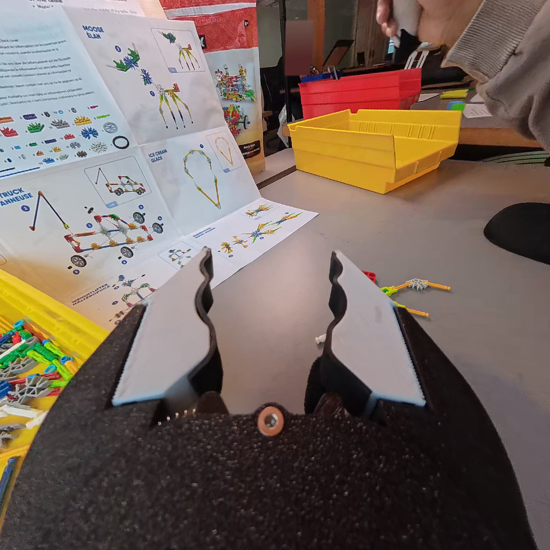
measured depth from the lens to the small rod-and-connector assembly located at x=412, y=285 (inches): 10
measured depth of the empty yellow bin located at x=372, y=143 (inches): 16
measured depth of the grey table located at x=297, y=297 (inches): 10
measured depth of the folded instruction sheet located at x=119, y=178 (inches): 13
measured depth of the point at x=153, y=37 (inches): 13
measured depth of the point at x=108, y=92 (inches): 12
